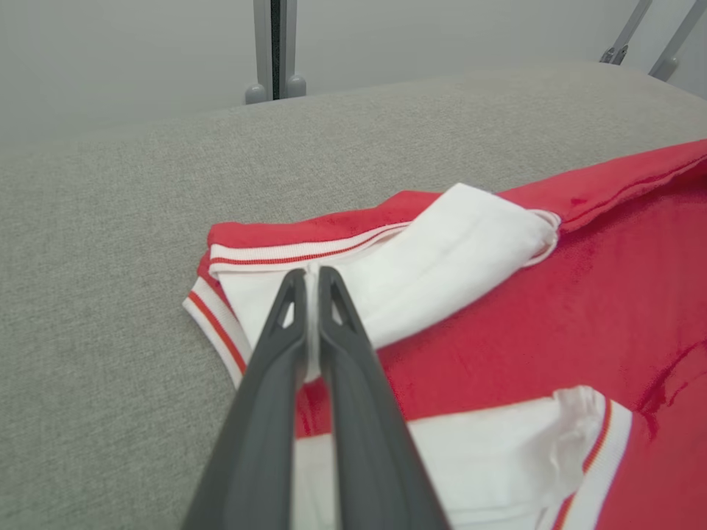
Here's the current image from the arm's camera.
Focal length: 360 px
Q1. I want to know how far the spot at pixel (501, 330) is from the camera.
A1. around 0.184 meters

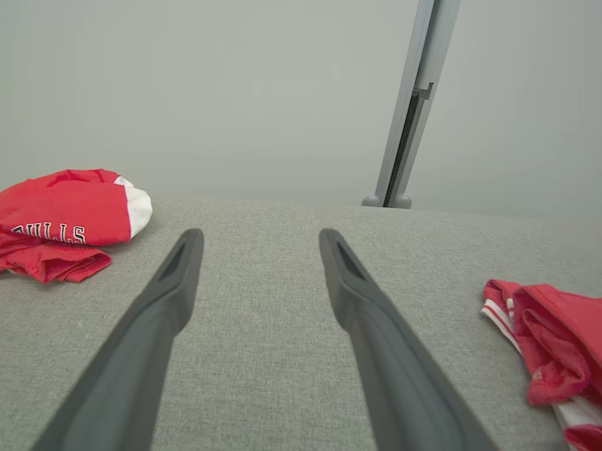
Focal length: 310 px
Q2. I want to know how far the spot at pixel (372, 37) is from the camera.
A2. around 0.626 meters

